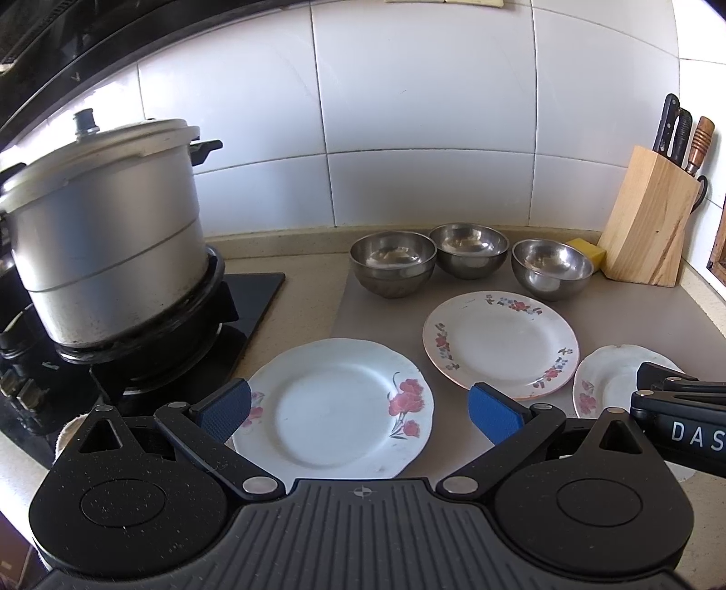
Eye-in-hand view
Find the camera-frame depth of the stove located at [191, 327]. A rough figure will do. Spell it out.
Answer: thirty-three centimetres
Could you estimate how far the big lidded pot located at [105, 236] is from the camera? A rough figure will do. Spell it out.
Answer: twenty-two centimetres
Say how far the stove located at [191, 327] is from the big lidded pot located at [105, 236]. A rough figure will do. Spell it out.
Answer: fourteen centimetres
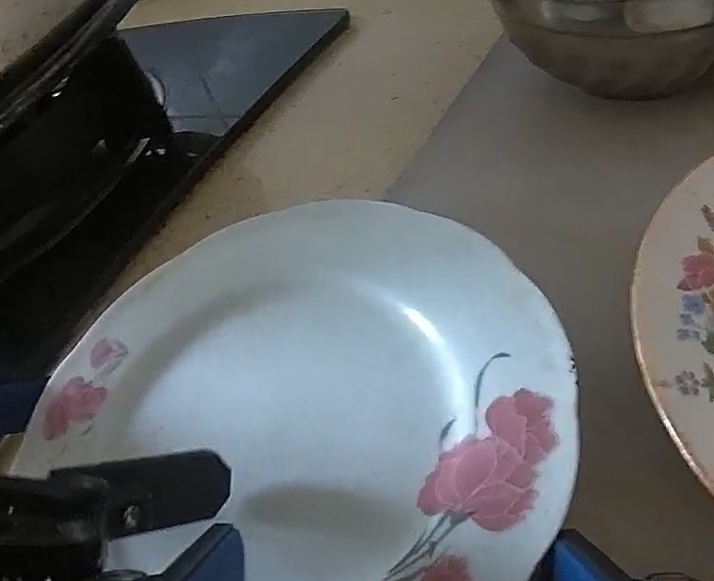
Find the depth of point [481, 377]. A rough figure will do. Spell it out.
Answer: eighteen centimetres
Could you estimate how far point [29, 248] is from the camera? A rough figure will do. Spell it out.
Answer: thirty-one centimetres
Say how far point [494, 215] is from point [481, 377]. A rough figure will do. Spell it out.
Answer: eight centimetres
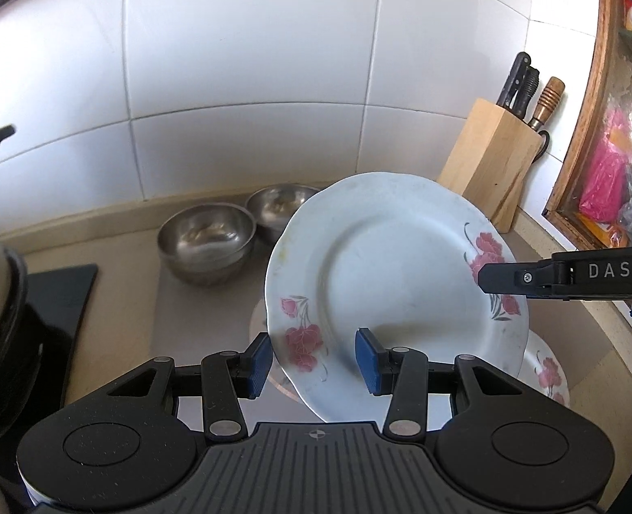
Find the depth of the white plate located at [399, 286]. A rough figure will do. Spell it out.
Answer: seventeen centimetres
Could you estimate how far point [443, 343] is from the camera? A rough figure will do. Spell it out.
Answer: sixteen centimetres
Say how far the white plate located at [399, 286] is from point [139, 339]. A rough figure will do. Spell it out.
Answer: twenty-six centimetres
